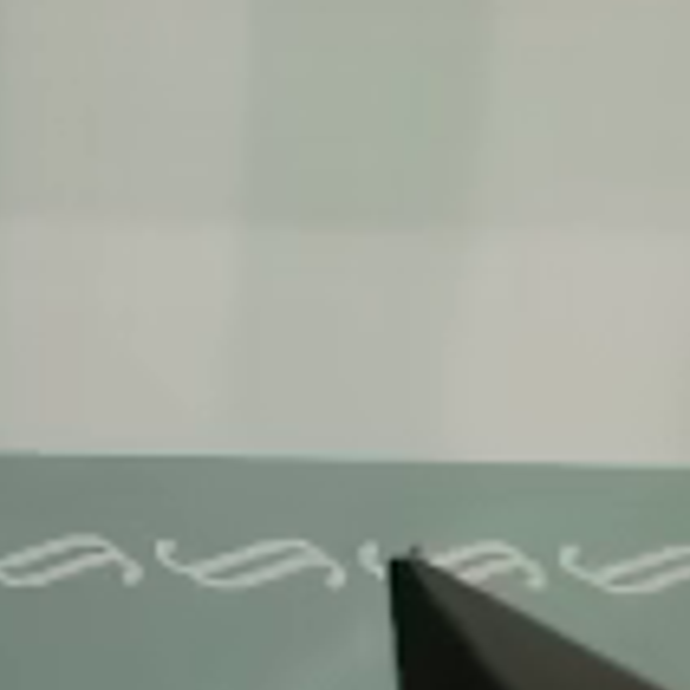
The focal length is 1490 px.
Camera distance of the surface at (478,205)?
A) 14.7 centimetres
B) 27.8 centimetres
B)
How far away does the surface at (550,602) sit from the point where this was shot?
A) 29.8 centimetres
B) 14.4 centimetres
A)
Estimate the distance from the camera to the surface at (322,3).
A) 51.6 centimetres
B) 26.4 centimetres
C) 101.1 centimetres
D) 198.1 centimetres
B)
